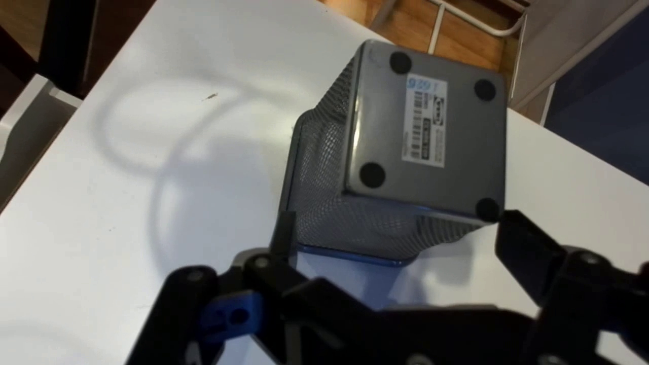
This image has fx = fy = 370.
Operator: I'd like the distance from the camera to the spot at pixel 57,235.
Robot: 0.211 metres, roughly.
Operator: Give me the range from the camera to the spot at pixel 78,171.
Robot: About 0.220 metres from the camera.
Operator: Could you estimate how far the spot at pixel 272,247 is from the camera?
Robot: Somewhere near 0.127 metres.
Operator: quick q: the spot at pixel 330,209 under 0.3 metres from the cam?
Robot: Yes
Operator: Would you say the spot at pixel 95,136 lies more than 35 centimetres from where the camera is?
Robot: No
